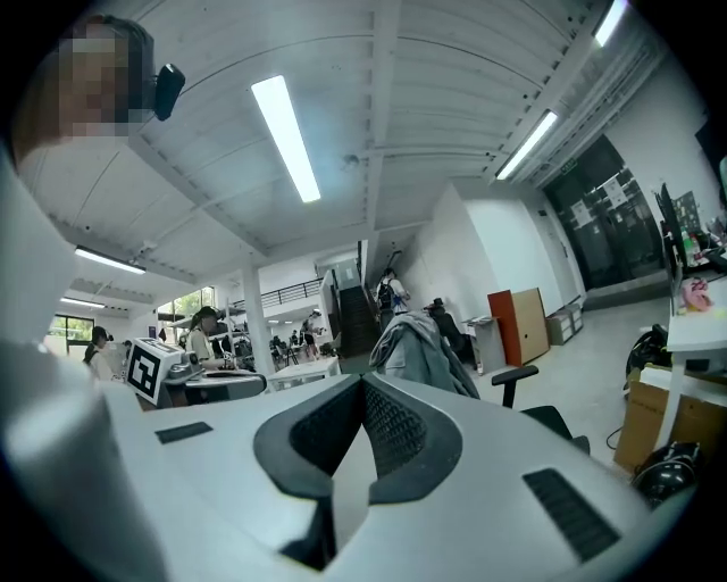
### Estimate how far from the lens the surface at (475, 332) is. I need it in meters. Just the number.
2.02

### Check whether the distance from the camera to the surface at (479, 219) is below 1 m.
no

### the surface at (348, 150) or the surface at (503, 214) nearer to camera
surface at (348, 150)

